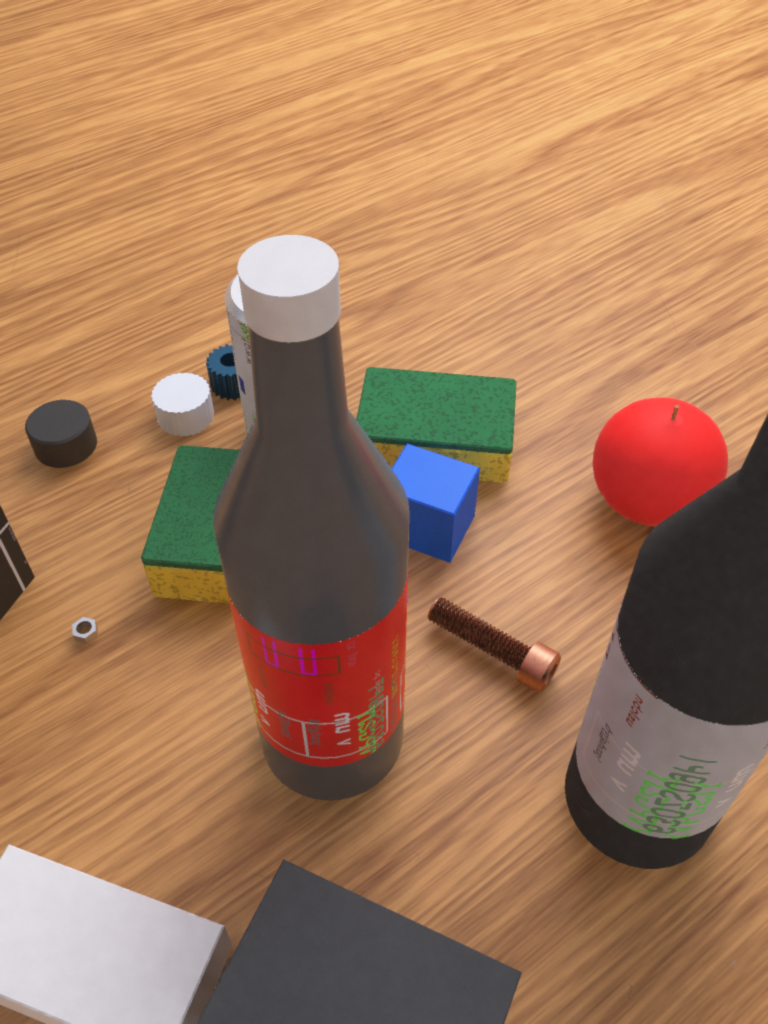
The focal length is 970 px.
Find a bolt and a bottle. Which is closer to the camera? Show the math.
Bolt: at (498, 644), depth ~ 53.3 cm
Bottle: at (313, 540), depth ~ 34.3 cm
Compare the depths: 34.3 < 53.3
Closer: bottle
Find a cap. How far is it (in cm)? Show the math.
Position in the image: (183, 404)
Edge pixels: (177, 374), (188, 434)
Apparent size = sqrt((188 - 177)**2 + (434 - 374)**2) = 61 px
Physical size ~ 4.3 cm
Distance from the camera = focal length * physical size / apparent size = 970 * 4.3 / 61 = 68.4 cm
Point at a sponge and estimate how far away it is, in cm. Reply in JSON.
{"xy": [441, 416], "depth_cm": 62.4}
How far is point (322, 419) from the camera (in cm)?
31.9
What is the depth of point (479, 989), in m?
0.359
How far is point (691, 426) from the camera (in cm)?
56.4
